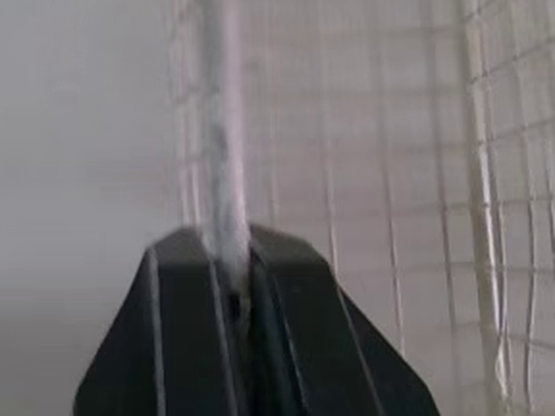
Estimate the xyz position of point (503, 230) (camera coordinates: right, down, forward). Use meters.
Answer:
(0.056, 0.006, 0.200)

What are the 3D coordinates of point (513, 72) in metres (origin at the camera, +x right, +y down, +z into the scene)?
(0.059, -0.034, 0.202)

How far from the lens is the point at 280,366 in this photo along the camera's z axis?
0.069 metres

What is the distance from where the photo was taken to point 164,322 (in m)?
0.070

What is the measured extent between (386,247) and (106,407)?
0.138 meters

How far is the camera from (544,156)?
0.660 ft

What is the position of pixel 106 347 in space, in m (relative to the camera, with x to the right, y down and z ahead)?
(-0.016, 0.013, 0.070)

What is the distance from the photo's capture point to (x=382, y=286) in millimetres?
195

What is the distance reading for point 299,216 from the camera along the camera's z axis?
195 mm

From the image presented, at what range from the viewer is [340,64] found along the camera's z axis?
198 millimetres

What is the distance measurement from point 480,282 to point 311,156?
53mm

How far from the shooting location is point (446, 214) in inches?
7.80

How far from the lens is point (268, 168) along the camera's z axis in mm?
194

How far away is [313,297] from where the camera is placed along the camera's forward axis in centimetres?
7.5
